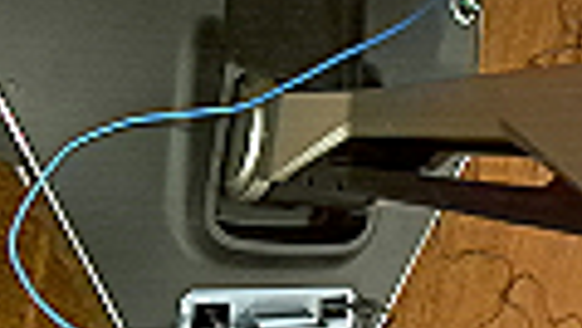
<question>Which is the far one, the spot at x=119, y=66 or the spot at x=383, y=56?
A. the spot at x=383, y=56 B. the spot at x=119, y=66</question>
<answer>A. the spot at x=383, y=56</answer>
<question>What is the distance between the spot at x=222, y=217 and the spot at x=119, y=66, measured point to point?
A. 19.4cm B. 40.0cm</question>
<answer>A. 19.4cm</answer>
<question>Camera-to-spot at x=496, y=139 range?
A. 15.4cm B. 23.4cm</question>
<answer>B. 23.4cm</answer>
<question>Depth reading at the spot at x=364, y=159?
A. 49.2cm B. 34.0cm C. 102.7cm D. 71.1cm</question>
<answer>B. 34.0cm</answer>
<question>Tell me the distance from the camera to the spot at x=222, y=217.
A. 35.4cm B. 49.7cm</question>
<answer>B. 49.7cm</answer>
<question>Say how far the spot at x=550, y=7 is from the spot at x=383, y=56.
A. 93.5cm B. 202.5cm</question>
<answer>A. 93.5cm</answer>
